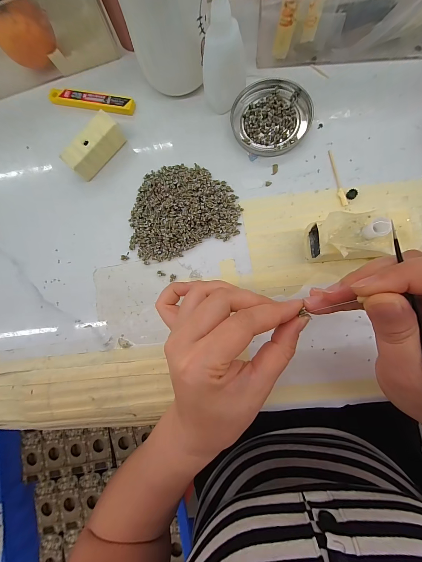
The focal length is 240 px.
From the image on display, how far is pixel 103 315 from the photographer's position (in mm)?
244

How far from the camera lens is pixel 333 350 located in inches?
8.43

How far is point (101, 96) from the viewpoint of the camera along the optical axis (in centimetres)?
26.3

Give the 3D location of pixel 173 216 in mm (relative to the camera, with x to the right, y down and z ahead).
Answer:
(-38, -66, 239)

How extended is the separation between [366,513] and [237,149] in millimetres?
333

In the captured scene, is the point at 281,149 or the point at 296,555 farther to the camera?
the point at 281,149

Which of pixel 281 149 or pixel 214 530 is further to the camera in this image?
pixel 281 149

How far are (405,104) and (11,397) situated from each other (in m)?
0.49

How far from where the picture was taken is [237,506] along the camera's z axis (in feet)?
0.66

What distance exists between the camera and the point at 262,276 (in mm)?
230

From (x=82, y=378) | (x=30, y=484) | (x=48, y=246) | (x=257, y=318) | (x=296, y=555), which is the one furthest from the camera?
(x=30, y=484)

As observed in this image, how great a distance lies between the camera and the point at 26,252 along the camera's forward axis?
259 millimetres

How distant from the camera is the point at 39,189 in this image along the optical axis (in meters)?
0.27

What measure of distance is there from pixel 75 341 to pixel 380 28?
41.5 centimetres

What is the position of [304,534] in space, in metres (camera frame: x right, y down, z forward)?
(0.068, 0.185, 0.172)

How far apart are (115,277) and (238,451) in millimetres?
274

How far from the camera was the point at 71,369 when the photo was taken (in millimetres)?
238

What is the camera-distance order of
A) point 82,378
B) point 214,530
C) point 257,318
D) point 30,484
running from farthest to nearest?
point 30,484
point 82,378
point 214,530
point 257,318

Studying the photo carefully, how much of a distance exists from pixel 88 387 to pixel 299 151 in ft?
1.03

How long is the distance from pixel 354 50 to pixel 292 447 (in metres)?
0.43

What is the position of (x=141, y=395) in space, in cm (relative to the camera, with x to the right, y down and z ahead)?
(-6.6, 10.8, 22.3)

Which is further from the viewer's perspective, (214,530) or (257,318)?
(214,530)

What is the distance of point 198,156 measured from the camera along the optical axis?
0.25m
